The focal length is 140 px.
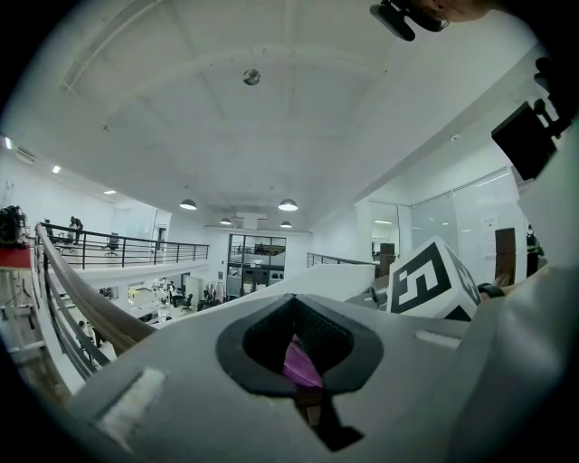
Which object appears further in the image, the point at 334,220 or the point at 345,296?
the point at 334,220

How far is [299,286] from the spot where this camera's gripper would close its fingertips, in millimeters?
1569

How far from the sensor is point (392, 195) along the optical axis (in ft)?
9.05

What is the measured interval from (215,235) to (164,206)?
3710mm

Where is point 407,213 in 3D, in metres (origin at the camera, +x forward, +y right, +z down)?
(2.827, 2.921, -0.325)

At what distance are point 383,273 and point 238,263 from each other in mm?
7478

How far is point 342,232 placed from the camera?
3525mm

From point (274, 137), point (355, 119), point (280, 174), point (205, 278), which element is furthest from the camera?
point (205, 278)

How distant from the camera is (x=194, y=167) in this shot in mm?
3657

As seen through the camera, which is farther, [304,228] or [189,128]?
[304,228]

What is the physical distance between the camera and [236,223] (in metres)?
7.02

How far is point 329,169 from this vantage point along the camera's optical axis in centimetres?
371.4

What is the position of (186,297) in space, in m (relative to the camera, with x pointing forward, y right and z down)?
(6.101, -5.906, 4.037)

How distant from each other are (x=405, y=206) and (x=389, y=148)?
2.34 m

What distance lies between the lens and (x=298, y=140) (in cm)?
281.4

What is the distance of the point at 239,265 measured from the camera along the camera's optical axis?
7464 millimetres

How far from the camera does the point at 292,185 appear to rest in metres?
4.75

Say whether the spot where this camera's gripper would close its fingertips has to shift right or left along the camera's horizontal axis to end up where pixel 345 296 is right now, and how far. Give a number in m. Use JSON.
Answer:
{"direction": "right", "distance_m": 0.653}

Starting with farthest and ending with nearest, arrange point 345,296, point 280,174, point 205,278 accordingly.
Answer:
point 205,278 → point 280,174 → point 345,296

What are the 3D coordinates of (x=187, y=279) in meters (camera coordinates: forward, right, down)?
(6.533, -6.015, 3.094)

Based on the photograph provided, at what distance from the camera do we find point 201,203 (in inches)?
235.94

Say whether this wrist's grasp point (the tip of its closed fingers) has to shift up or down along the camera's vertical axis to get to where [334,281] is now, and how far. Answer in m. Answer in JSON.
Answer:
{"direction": "down", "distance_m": 0.617}

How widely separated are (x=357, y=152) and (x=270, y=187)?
3.29 meters

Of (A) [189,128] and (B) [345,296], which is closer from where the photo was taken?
(B) [345,296]

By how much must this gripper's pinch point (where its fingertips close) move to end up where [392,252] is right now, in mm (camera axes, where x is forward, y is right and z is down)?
(1401, 1287, 282)

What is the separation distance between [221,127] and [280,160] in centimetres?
169.7

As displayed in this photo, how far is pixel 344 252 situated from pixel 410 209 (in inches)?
81.94
